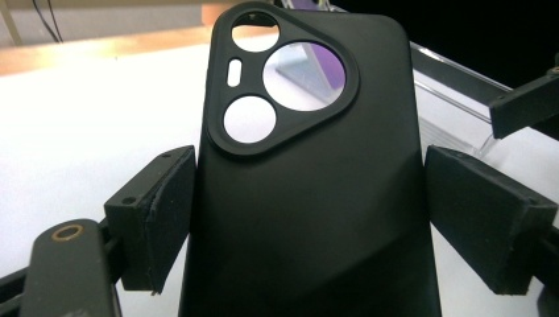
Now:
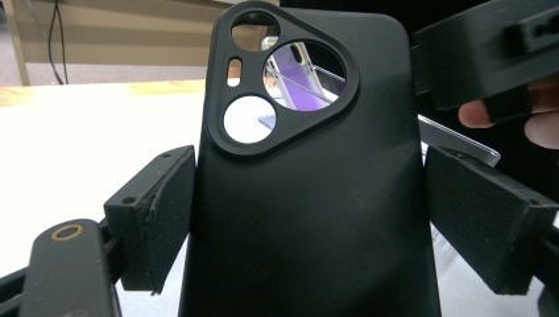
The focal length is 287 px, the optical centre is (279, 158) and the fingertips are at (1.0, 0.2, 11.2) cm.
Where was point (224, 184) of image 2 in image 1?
[301, 178]
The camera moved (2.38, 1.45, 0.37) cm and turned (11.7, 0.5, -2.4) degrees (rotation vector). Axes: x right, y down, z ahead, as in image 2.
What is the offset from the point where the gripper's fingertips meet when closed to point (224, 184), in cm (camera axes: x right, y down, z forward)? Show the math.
Match in image 1: (301, 178)
Lens distortion: small
Without the rotation = (301, 178) rotated by (-11.7, -0.5, 2.4) degrees = (297, 239)
Parallax in x = 297 - 224 = 73 px
Pixels from centre = 297 - 279 = 18 px
Depth = (focal length × move right - pixels from centre × move ahead) / parallax = (287 × 2.38 - 18 × 0.37) / 73 = (683.06 - 6.66) / 73 = 676.4 / 73 = 9.3 cm
Right of the camera = (x - centre x) × depth / focal length = (224 - 279) × 9.3 / 287 = -1.8 cm
Down from the camera = (y - centre y) × depth / focal length = (184 - 158) × 9.3 / 287 = 0.8 cm
From the fingertips = (right, down, depth) - fingertips = (-1.8, 0.8, 9.3) - (1.0, 0.2, 11.2) = (-2.8, 0.6, -1.9) cm
Between the fingers? maybe
